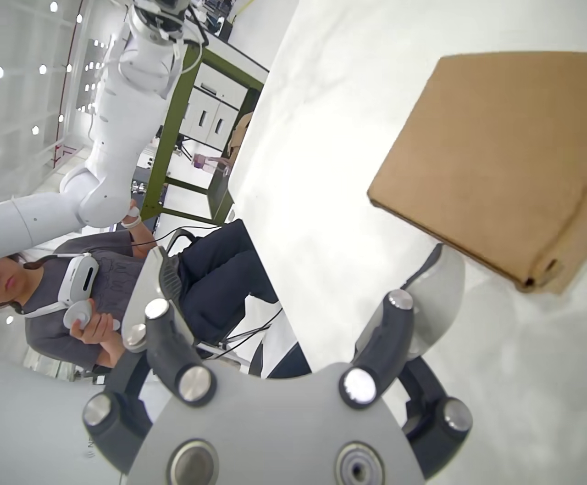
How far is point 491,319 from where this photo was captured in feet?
0.420

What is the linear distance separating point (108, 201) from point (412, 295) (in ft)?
1.815

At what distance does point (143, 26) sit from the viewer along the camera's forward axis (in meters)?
0.279

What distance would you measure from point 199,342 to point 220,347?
0.124 m

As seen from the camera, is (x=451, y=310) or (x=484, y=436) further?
(x=484, y=436)

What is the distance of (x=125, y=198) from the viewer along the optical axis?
1.500 feet

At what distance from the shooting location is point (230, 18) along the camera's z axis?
322.6 centimetres

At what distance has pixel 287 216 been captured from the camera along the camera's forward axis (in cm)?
33.9

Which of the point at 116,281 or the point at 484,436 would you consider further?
the point at 116,281

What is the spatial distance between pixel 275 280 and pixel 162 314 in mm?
269

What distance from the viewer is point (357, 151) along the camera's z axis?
244mm

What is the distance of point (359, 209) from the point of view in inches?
9.05

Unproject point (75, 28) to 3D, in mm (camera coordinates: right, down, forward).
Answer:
(-4116, -3893, 3570)

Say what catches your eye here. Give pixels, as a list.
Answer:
- carton (486, 160)

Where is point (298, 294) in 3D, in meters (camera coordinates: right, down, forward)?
(0.011, 0.083, 0.290)

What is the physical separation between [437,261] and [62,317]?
0.879m

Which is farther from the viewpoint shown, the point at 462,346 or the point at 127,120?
the point at 127,120

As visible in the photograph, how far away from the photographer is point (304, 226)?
302mm
